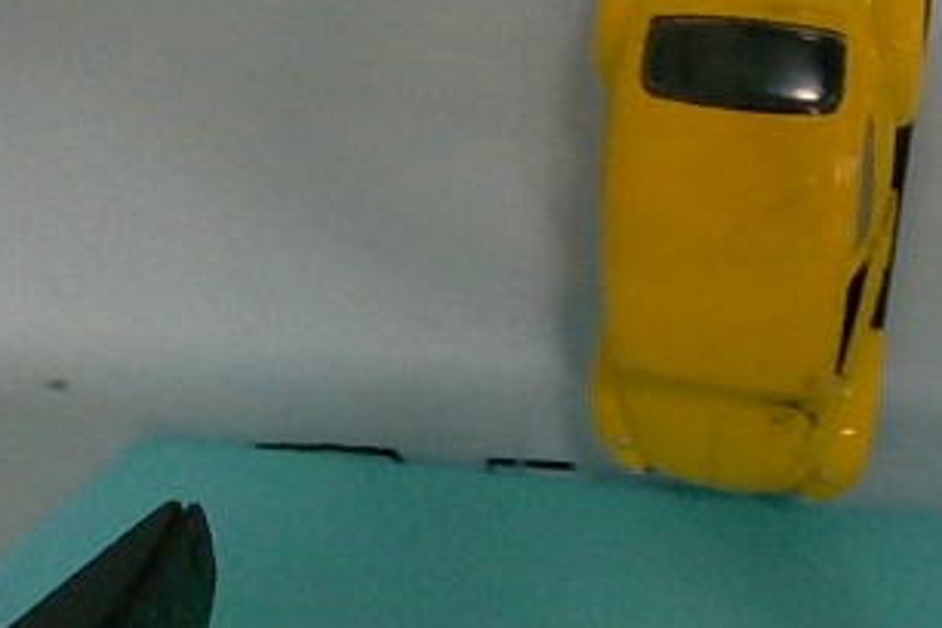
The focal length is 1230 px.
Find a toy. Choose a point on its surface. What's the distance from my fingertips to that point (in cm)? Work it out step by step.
Where the fingertips would meet: at (682, 513), depth ≈ 10.2 cm
Toy: at (761, 158), depth ≈ 15.9 cm
Ahead = object depth − fingertip depth = 15.9 − 10.2 = 5.7 cm
Right of the fingertips ≈ 1.5 cm
Down from the fingertips ≈ -3.4 cm
Straight-line distance = √(ahead² + right² + down²) = √(5.7² + 1.5² + (-3.4)²) = 6.8 cm
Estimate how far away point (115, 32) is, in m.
0.228
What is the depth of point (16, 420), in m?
0.294
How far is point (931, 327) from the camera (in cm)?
20.7
